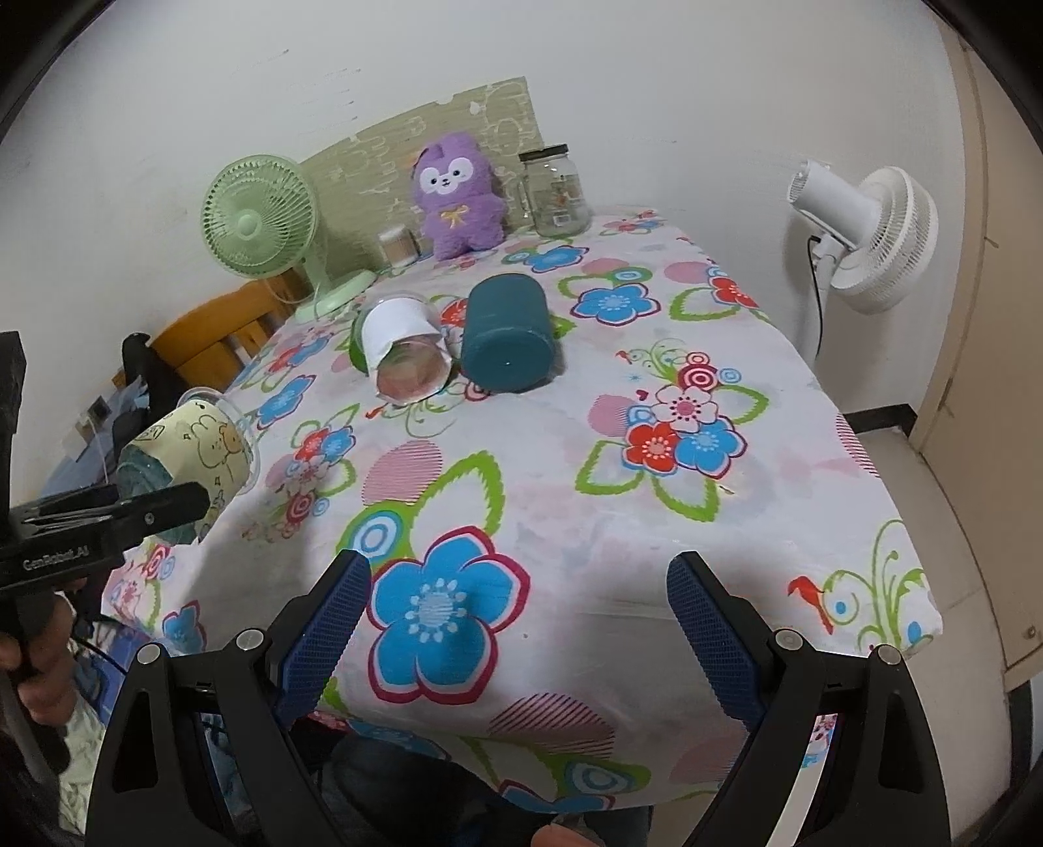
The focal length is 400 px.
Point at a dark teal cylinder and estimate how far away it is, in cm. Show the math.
Position in the image: (508, 336)
Opposite edges: (463, 332), (552, 332)
Size in the image = 552 - 463 = 89 px
Actual size ≈ 5.9 cm
Distance from the camera = focal length × actual size / size in the image = 400 × 5.9 / 89 = 26.5 cm
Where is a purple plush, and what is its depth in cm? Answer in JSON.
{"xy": [454, 172], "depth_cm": 52.4}
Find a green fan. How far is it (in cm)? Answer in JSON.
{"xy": [262, 225], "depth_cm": 45.1}
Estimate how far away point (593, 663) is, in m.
0.140
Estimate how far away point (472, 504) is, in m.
0.218
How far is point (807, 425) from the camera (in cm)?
18.7
